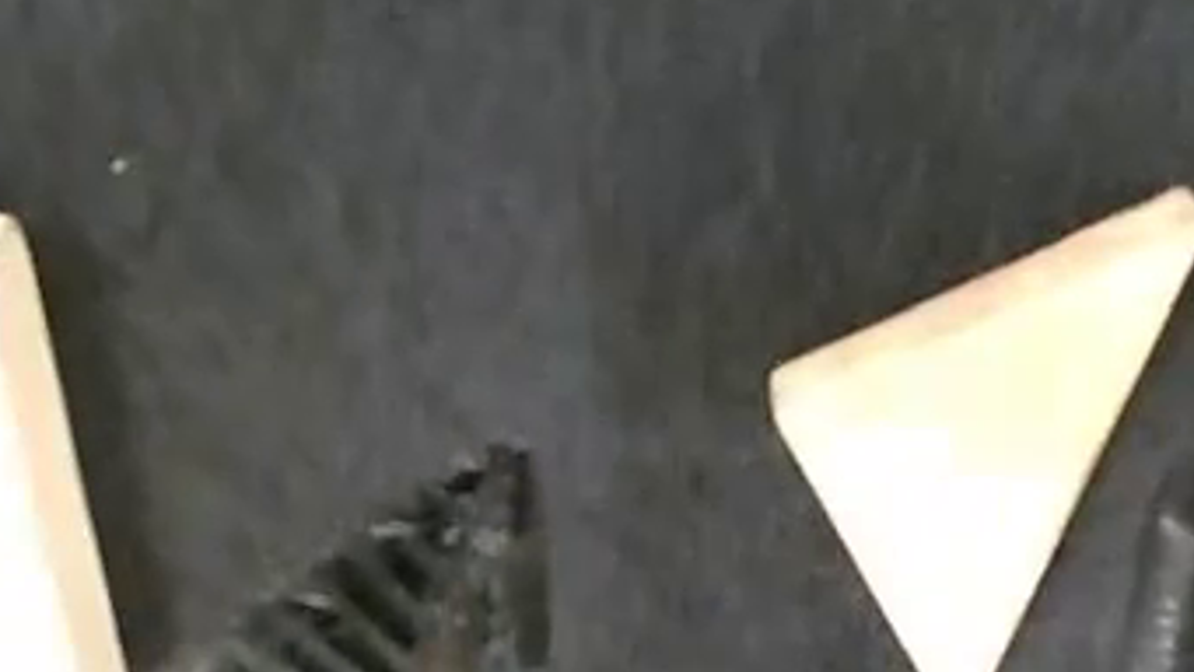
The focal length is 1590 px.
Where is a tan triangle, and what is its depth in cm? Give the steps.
Position in the image: (943, 432)
Endpoints: (832, 344), (1090, 470)
Span in the image = sqrt((1090 - 832)^2 + (470 - 344)^2) = 287 px
True span: about 2.2 cm
Distance from the camera = focal length * true span / span in the image = 1590 * 2.2 / 287 = 12.2 cm
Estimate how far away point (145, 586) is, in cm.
13.8
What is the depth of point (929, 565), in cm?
12.5
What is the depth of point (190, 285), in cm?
12.6
